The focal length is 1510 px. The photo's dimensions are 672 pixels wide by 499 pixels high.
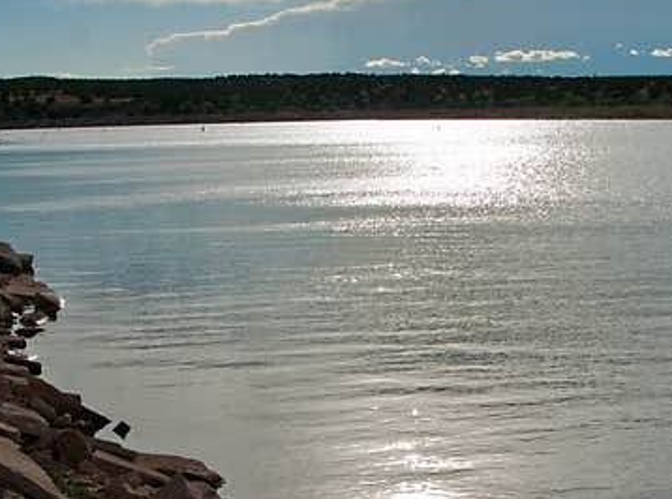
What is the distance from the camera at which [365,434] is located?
1666 cm

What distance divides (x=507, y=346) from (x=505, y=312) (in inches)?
150

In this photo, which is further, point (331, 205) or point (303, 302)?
point (331, 205)

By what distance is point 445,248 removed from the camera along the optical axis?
40.0m

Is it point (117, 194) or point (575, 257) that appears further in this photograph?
point (117, 194)

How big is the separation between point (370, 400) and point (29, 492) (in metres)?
7.81

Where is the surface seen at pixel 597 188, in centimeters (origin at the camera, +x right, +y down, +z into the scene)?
(1130, -261, 6568)

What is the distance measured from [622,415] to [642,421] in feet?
1.32

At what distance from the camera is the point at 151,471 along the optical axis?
13561mm

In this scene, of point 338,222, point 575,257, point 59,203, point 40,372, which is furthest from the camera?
point 59,203

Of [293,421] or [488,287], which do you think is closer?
[293,421]

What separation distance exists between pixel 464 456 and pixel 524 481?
111cm

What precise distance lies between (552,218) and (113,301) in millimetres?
23092

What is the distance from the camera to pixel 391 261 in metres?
36.5

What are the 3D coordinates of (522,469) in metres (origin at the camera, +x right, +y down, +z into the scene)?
(1.86, 2.19, 14.94)

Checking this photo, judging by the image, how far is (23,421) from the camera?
13803 mm

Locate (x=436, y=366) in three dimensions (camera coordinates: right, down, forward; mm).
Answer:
(1404, 1637, 21094)

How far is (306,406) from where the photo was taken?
18.5m

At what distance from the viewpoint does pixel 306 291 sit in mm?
30196

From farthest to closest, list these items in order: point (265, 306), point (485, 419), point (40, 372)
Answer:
1. point (265, 306)
2. point (40, 372)
3. point (485, 419)

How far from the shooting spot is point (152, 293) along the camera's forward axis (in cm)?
3048

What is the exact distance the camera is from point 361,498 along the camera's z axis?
13941 mm

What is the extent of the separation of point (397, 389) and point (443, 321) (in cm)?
649
